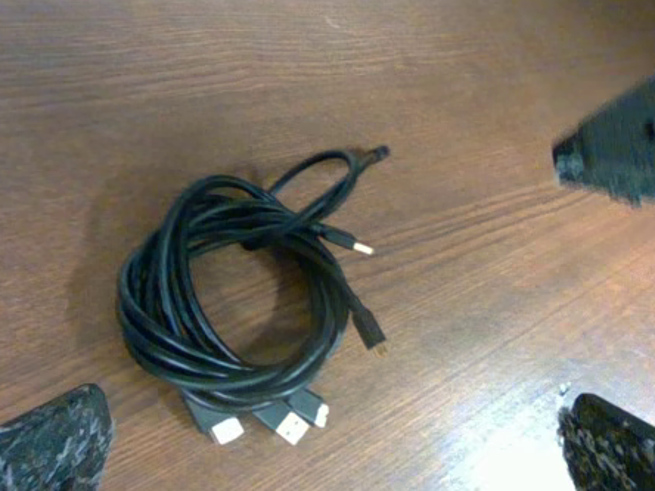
[INFO] further back: the spot at pixel column 524, row 280 or the spot at pixel column 67, row 407: The spot at pixel column 524, row 280
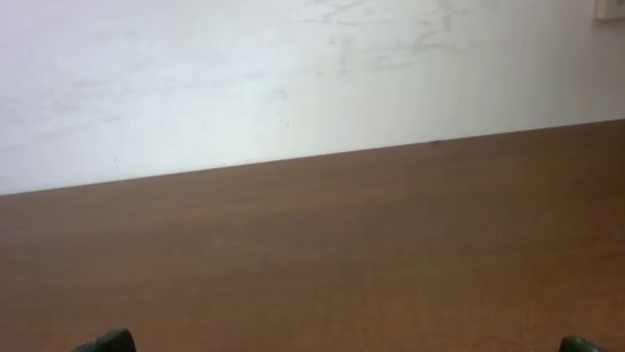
[INFO] further back: the spot at pixel column 395, row 86 or the spot at pixel column 50, row 339: The spot at pixel column 395, row 86
